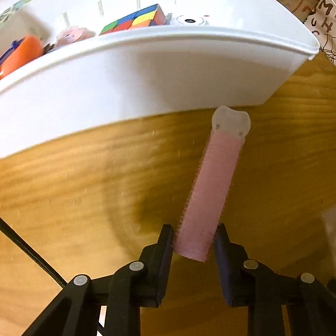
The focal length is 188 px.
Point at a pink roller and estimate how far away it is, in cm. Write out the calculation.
Pixel: (213, 185)
Edge pixels: (195, 178), (229, 188)
Span in the image = sqrt((229 - 195)^2 + (188 - 178)^2) = 35 px
Real span ≈ 2.1 cm
Distance from the camera = focal length * real span / span in the image = 188 * 2.1 / 35 = 11.3 cm
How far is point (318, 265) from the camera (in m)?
0.129
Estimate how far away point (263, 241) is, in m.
0.130
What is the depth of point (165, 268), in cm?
8.1
